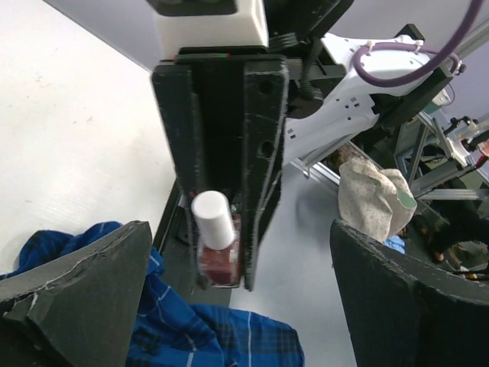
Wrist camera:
Can you tell if the white cap @ (210, 206) is to the right of your hand?
A. No
B. Yes
Answer: A
If the goal is to move the gripper away from the polish bottle, is the correct sideways direction left or right?
A. right
B. left
Answer: A
